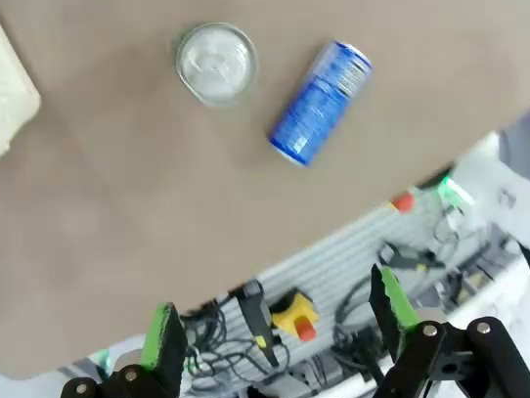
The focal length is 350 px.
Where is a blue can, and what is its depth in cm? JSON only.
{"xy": [319, 103], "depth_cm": 34.7}
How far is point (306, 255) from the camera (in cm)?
71.1
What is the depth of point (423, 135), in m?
0.468
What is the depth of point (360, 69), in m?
0.339
